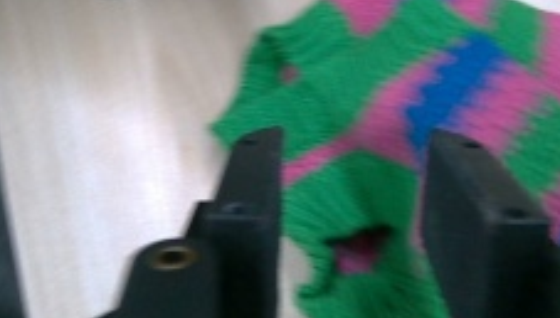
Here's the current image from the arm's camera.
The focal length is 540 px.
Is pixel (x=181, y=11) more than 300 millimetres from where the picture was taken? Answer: nope
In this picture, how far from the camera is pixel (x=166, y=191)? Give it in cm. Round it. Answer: ~19 centimetres
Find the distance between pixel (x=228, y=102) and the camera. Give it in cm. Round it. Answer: ~20 centimetres
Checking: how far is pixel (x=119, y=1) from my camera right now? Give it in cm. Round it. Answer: ~22 centimetres
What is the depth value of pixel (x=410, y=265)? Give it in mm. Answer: ~151 millimetres
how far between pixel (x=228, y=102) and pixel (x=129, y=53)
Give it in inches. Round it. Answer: ~2 inches
